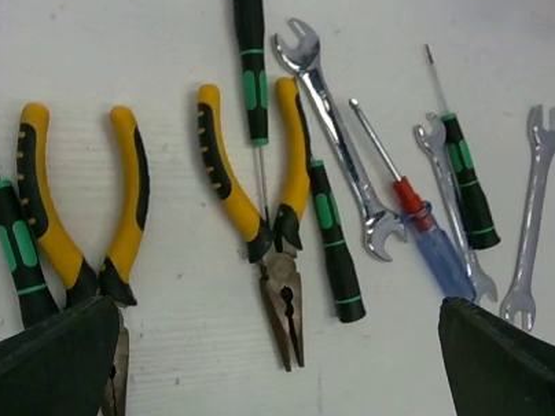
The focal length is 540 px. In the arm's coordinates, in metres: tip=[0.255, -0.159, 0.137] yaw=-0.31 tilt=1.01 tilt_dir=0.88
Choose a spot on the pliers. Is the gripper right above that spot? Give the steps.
Pliers: at (81, 283)
Spot straight below the gripper: (148, 287)
Offset right in the image ~ -0.033 m
Offset up in the image ~ 0.003 m
Image right, in the arm's axes = (cos(yaw), sin(yaw)) = (cos(-0.31), sin(-0.31)) = (0.952, -0.305)
Image up, in the arm's axes = (-sin(yaw), cos(yaw)) = (0.305, 0.952)
Move = offset right * image right + offset up * image up = -0.033 * (0.952, -0.305) + 0.003 * (0.305, 0.952) = (-0.031, 0.013) m
Target = tip + move = (0.255, -0.159) + (-0.031, 0.013) = (0.224, -0.146) m
Length of the move = sqrt((-0.031)**2 + 0.013**2) = 0.034 m
Lined up (within 0.02 m)? 0.034 >= 0.02, so no
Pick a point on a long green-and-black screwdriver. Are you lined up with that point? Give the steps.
Long green-and-black screwdriver: at (39, 306)
Spot straight below the gripper: (148, 287)
Offset right in the image ~ -0.052 m
Offset up in the image ~ -0.006 m
Image right, in the arm's axes = (cos(yaw), sin(yaw)) = (cos(-0.31), sin(-0.31)) = (0.952, -0.305)
Image up, in the arm's axes = (-sin(yaw), cos(yaw)) = (0.305, 0.952)
Move = offset right * image right + offset up * image up = -0.052 * (0.952, -0.305) + (-0.006) * (0.305, 0.952) = (-0.051, 0.010) m
Target = tip + move = (0.255, -0.159) + (-0.051, 0.010) = (0.204, -0.149) m
Length of the move = sqrt((-0.051)**2 + 0.010**2) = 0.052 m
Lined up (within 0.02 m)? 0.052 >= 0.02, so no
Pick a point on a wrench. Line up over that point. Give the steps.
Wrench: at (381, 221)
Spot straight below the gripper: (148, 287)
Offset right in the image ~ 0.143 m
Offset up in the image ~ 0.036 m
Image right, in the arm's axes = (cos(yaw), sin(yaw)) = (cos(-0.31), sin(-0.31)) = (0.952, -0.305)
Image up, in the arm's axes = (-sin(yaw), cos(yaw)) = (0.305, 0.952)
Move = offset right * image right + offset up * image up = 0.143 * (0.952, -0.305) + 0.036 * (0.305, 0.952) = (0.147, -0.009) m
Target = tip + move = (0.255, -0.159) + (0.147, -0.009) = (0.402, -0.168) m
Length of the move = sqrt(0.147**2 + (-0.009)**2) = 0.147 m
Lined up to begin with (within 0.02 m)? 0.147 >= 0.02, so no
